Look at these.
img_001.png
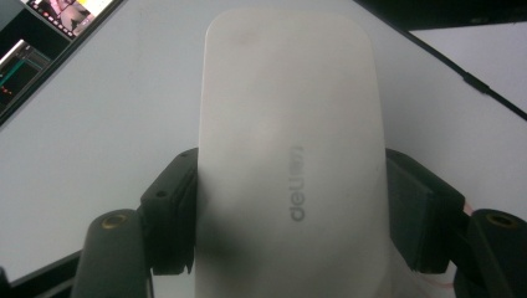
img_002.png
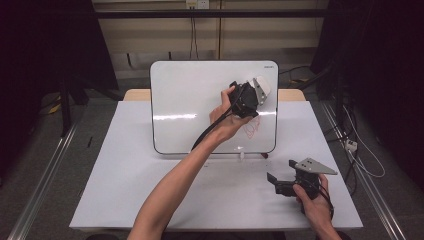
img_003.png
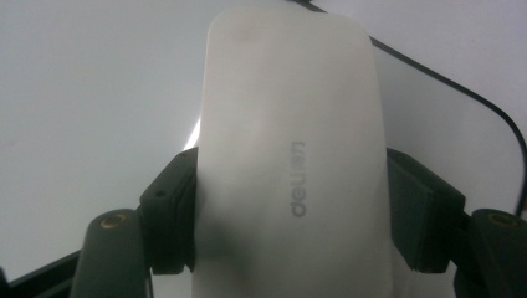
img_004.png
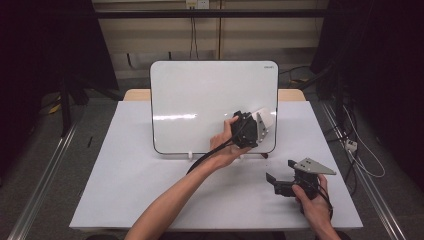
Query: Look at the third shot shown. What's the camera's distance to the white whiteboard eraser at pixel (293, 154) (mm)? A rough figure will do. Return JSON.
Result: {"result_mm": 86}
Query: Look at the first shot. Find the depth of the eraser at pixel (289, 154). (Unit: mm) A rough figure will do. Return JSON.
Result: {"result_mm": 86}
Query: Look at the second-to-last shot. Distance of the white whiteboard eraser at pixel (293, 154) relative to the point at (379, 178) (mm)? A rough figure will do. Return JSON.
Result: {"result_mm": 29}
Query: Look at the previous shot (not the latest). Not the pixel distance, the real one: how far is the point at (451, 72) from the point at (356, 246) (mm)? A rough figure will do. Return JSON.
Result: {"result_mm": 187}
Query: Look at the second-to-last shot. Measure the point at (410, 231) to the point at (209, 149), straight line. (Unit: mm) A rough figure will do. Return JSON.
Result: {"result_mm": 64}
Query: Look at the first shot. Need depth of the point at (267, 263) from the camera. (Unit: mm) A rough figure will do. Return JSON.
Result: {"result_mm": 80}
